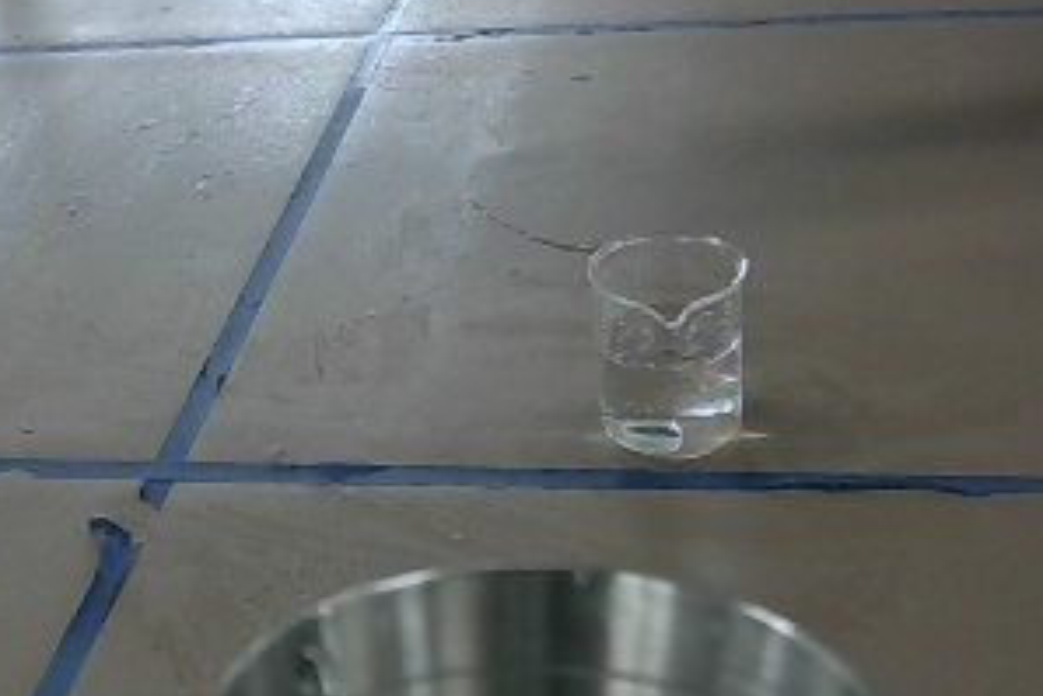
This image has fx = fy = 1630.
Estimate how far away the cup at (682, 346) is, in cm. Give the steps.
True size: about 4.4 cm
Opposite edges: (600, 346), (740, 346)
Apparent size = 740 - 600 = 140 px
Distance = focal length * true size / apparent size = 1630 * 4.4 / 140 = 51.2 cm
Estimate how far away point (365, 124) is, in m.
0.774
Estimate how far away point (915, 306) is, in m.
0.585
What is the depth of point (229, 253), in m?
0.676
